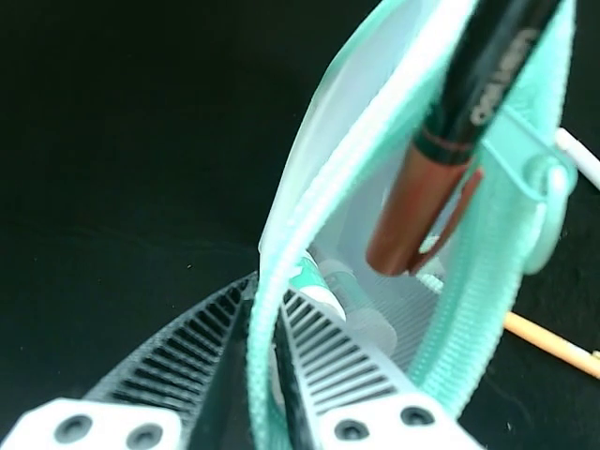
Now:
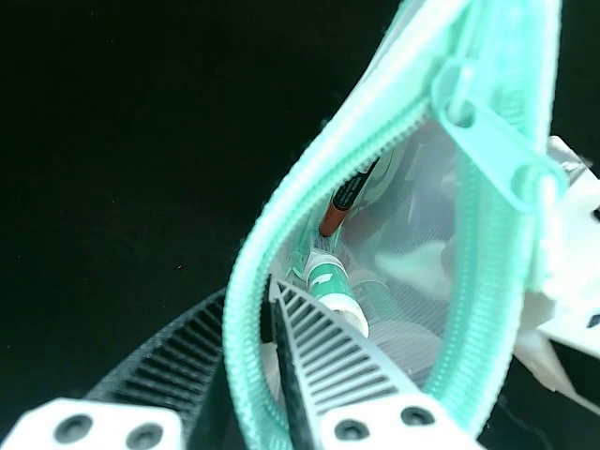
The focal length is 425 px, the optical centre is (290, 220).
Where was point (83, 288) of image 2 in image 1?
[99, 287]
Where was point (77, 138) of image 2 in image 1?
[101, 151]
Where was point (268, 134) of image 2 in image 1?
[266, 143]
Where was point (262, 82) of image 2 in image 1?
[260, 100]
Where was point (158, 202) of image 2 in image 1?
[170, 205]
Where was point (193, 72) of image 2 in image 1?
[202, 94]
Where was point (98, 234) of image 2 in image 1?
[115, 236]
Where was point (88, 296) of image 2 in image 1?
[103, 295]
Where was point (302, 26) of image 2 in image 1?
[292, 54]
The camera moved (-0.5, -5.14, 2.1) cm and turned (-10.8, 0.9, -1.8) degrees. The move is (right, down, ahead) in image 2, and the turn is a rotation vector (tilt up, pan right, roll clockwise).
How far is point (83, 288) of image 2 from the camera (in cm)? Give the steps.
In image 1: (99, 287)
Lens distortion: small
Without the rotation = (99, 287) rotated by (10.8, -0.9, 1.8) degrees = (92, 200)
Shift in y = 200 - 288 = -88 px
Pixels from centre = 200 - 220 = -20 px
Depth = (focal length × move down - pixels from centre × move ahead) / shift = (425 × (-5.14) - (-20) × 2.1) / (-88) = (-2184.5 - (-42)) / (-88) = -2142.5 / (-88) = 24.3 cm
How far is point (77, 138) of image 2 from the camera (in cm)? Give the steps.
In image 1: (101, 151)
Lens distortion: small
Without the rotation = (101, 151) rotated by (10.8, -0.9, 1.8) degrees = (87, 58)
Shift in y = 58 - 138 = -80 px
Pixels from centre = 58 - 220 = -162 px
Depth = (focal length × move down - pixels from centre × move ahead) / shift = (425 × (-5.14) - (-162) × 2.1) / (-80) = (-2184.5 - (-340.2)) / (-80) = -1844.3 / (-80) = 23.1 cm
